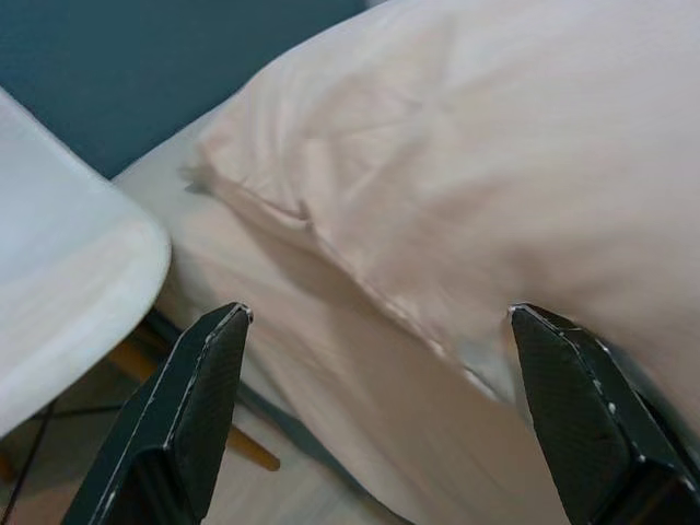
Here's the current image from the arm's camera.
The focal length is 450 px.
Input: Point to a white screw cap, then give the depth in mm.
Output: I can't spot any white screw cap.
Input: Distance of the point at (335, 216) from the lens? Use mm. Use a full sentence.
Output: The distance between the lens and the point at (335, 216) is 204 mm.
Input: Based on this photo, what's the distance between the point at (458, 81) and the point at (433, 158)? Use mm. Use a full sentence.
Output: The real-world distance between the point at (458, 81) and the point at (433, 158) is approximately 29 mm.
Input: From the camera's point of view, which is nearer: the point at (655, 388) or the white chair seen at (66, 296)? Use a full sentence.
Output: Checking the point at (655, 388) against the white chair seen at (66, 296), the one with less depth is the point at (655, 388).
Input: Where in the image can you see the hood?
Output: I can't see the hood here.
